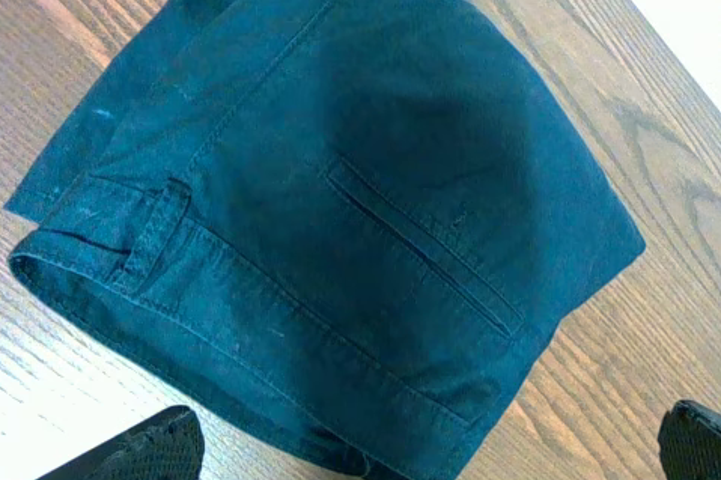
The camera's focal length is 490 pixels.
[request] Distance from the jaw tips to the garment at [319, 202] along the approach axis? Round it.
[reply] 15 centimeters
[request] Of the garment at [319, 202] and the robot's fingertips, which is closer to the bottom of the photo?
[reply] the robot's fingertips
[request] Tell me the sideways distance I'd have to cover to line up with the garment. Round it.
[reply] left 5 centimeters
